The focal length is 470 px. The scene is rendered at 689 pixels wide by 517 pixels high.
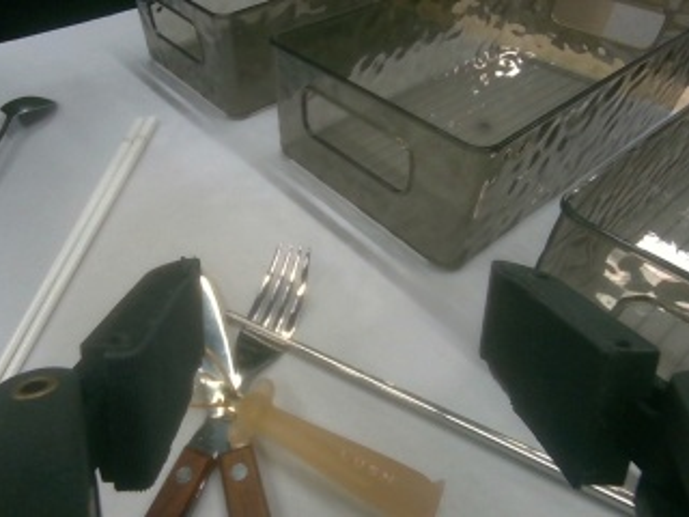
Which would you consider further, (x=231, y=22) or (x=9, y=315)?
(x=231, y=22)

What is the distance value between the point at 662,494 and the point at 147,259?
239 millimetres

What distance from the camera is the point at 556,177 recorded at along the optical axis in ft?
0.89

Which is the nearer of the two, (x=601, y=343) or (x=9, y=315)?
(x=601, y=343)

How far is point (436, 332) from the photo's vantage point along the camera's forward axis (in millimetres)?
225

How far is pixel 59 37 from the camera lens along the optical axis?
443 millimetres

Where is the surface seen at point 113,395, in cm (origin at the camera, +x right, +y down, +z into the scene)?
(-3.3, 1.9, 6.3)

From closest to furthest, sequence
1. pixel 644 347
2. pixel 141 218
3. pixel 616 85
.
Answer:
pixel 644 347 → pixel 616 85 → pixel 141 218

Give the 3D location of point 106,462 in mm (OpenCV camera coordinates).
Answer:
(-35, 30, 65)

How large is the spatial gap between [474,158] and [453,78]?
8.77 inches

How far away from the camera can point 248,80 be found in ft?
1.10

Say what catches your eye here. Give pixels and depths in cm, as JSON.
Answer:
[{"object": "fork", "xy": [280, 289], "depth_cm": 23.6}]

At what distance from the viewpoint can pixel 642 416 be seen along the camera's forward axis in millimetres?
70

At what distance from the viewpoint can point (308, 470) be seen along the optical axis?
0.584 ft

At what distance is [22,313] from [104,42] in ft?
1.09

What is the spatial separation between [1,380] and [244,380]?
111 mm

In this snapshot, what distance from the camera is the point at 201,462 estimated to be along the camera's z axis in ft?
0.55

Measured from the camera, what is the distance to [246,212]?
27.8 centimetres
